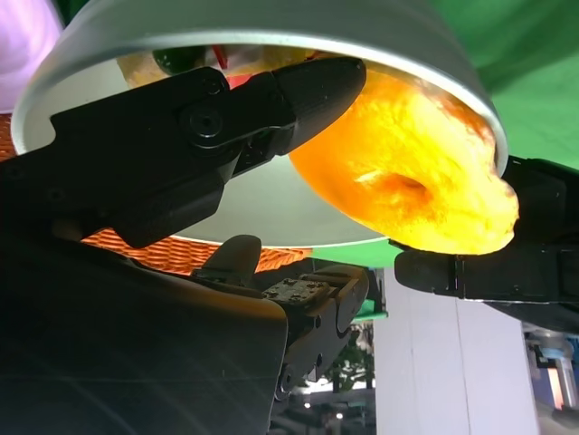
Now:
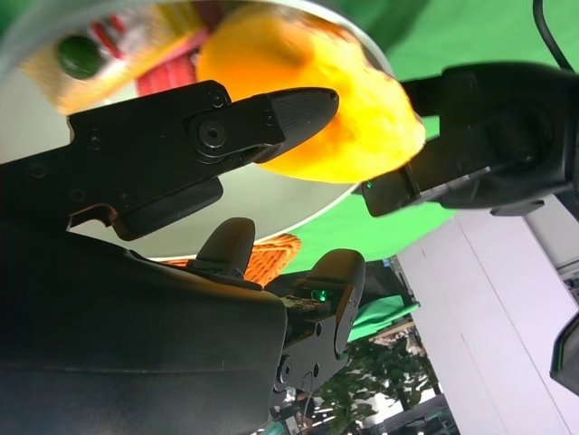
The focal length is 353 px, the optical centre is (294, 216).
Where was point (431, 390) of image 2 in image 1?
[364, 383]
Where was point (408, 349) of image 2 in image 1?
[358, 342]
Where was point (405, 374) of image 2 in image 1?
[346, 362]
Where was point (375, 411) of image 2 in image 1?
[307, 385]
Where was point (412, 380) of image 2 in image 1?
[350, 369]
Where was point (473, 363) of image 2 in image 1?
[412, 376]
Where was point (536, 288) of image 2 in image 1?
[496, 332]
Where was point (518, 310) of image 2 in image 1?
[472, 345]
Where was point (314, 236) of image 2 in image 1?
hidden
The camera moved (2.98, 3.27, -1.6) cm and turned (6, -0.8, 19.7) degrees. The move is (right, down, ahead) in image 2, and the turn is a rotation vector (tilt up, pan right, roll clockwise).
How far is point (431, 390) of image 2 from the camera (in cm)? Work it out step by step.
Match in image 1: (364, 383)
Lens distortion: small
Corrected for the turn = (364, 383) rotated by (-6, 0.8, -19.7) degrees = (435, 394)
Parallax in x = 435 − 431 = 4 px, too small to triangulate
Depth by eye ≈ 402.9 cm
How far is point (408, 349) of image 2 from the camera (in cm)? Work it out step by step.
Match in image 1: (358, 342)
Lens distortion: small
Corrected for the turn = (358, 342) rotated by (-6, 0.8, -19.7) degrees = (413, 354)
Parallax in x = 413 − 408 = 5 px, too small to triangulate
Depth by eye ≈ 317.5 cm
